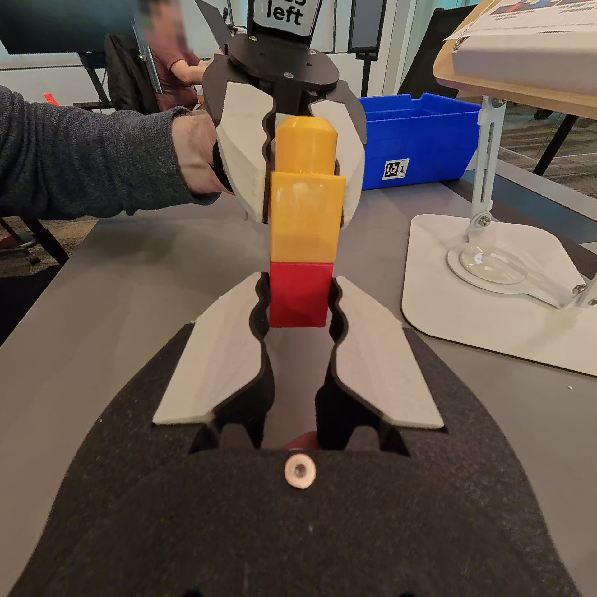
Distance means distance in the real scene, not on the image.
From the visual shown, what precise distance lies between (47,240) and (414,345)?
2.918 feet

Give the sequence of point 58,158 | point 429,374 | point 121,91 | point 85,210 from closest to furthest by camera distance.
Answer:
point 429,374 < point 58,158 < point 85,210 < point 121,91

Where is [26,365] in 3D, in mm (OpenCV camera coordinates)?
(-228, 56, 210)

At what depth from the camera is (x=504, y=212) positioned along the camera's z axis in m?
0.37

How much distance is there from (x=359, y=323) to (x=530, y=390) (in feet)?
0.59

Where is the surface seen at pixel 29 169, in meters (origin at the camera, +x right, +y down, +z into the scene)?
(-0.268, -0.128, 0.250)

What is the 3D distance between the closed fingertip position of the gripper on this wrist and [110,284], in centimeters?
25.3

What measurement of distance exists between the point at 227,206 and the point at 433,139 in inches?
13.37

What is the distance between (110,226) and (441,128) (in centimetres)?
51.8

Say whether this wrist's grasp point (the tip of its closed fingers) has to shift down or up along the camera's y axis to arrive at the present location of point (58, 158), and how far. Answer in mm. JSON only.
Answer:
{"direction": "up", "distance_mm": 130}

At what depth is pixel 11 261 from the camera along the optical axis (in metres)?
1.59

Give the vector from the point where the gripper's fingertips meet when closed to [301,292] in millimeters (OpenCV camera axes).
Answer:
(1, 7, -16)

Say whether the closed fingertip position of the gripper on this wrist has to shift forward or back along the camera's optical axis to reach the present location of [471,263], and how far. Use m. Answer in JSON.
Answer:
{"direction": "forward", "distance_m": 0.125}

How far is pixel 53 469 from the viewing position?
15.6 cm

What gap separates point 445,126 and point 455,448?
46.9 cm

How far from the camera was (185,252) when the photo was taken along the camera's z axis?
0.32 m

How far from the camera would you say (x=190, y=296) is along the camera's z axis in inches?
10.38

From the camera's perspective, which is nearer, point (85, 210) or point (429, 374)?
point (429, 374)

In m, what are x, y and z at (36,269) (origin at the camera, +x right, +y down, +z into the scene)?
(-1.576, -0.177, 1.509)

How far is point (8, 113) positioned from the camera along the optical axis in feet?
0.77

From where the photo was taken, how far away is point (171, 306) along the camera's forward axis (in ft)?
0.83

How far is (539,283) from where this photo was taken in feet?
0.81

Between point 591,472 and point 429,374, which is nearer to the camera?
point 429,374

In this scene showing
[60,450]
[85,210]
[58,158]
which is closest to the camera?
[60,450]

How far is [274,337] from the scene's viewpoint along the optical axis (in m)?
0.22

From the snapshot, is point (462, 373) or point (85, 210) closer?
point (462, 373)
